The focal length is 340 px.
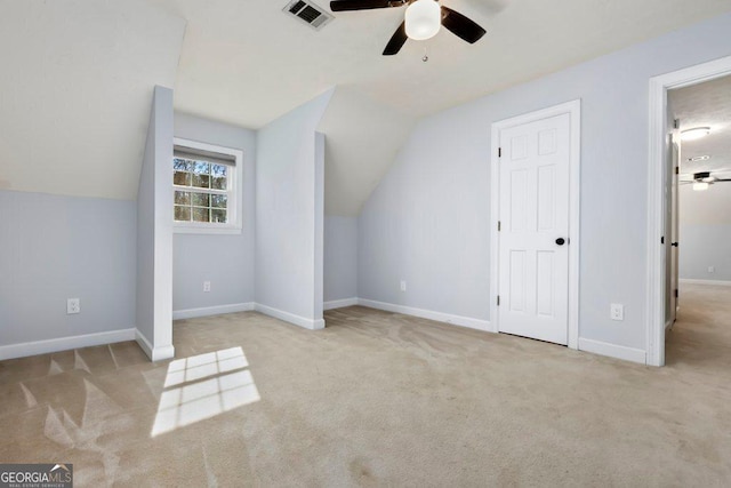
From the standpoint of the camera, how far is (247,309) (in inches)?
180

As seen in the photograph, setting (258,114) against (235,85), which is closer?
(235,85)

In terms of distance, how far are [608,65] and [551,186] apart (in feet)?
3.40

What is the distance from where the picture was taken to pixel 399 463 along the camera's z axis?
145 centimetres

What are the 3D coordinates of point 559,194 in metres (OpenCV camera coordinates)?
(1.75, -0.44, 3.08)

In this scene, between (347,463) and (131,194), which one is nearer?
(347,463)

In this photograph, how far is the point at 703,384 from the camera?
224cm

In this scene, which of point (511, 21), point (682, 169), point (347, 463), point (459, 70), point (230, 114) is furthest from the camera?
point (682, 169)

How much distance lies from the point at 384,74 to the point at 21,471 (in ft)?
11.3

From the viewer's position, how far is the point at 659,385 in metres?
2.22

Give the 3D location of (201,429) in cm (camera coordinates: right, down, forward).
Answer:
(-82, 92, 170)

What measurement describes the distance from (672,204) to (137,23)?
5049mm

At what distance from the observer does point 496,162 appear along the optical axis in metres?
3.49

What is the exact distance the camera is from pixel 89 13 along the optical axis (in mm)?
2154

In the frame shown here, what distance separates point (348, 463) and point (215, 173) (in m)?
3.97

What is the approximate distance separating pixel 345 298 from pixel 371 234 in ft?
3.33

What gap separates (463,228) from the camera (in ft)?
12.5

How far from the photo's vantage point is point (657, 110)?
2.56 m

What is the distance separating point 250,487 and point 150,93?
9.41 feet

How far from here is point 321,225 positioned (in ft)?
12.1

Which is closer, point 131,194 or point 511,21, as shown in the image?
point 511,21

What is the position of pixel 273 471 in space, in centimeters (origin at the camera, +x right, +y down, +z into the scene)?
(-37, 93, 139)

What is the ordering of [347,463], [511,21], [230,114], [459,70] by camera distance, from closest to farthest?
[347,463] → [511,21] → [459,70] → [230,114]
